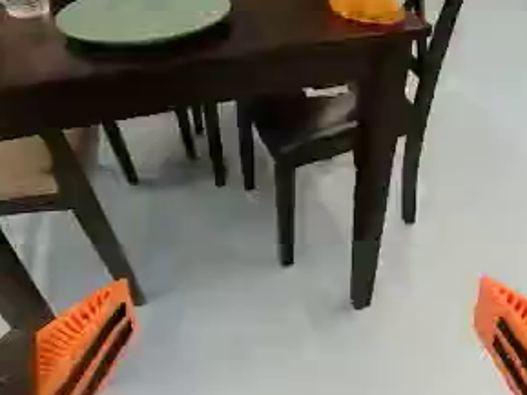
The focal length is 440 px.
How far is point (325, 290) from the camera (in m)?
1.135
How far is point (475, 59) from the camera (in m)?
2.264
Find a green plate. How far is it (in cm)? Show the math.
Pixel: (144, 13)
Endpoints: (57, 16), (227, 16)
Size in pixels = 227 - 57 = 170 px
Actual size ~ 23.9 cm
Distance from the camera = focal length * actual size / size in pixels = 440 * 23.9 / 170 = 61.9 cm
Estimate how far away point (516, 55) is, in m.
2.304
